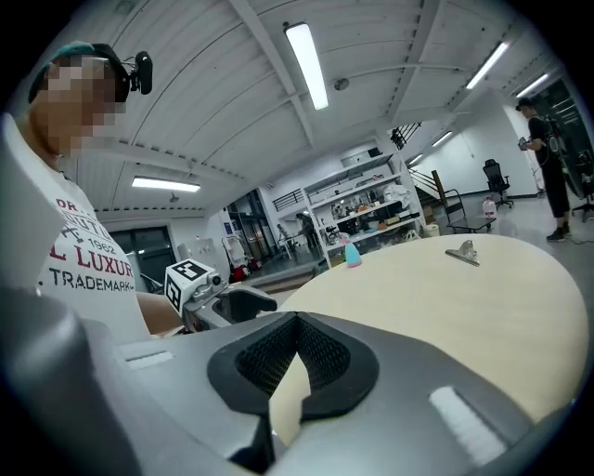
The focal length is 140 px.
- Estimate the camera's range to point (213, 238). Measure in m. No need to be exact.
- About 4.11 m from the camera.
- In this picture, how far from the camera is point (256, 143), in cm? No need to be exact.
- Roughly 227 cm from the viewpoint.
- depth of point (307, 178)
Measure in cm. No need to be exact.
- Roughly 544 cm from the viewpoint.
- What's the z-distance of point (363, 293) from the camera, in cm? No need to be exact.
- Roughly 46 cm from the viewpoint.
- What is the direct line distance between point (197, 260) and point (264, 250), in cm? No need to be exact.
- I get 274 cm.
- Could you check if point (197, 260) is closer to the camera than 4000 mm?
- Yes
